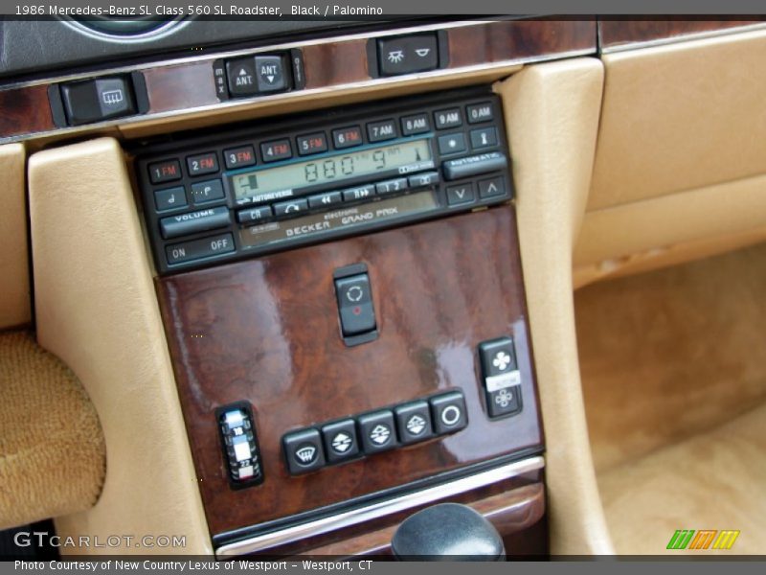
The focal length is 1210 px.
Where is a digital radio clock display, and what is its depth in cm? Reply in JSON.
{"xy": [331, 171], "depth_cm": 59.7}
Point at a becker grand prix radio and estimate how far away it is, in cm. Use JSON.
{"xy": [321, 177], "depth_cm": 59.5}
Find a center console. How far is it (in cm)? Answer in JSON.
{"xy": [347, 320], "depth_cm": 61.5}
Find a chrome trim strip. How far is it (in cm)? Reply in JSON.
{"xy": [379, 510], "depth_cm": 63.2}
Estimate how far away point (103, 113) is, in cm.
54.3
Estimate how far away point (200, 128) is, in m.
0.579
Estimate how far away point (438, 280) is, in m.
0.626
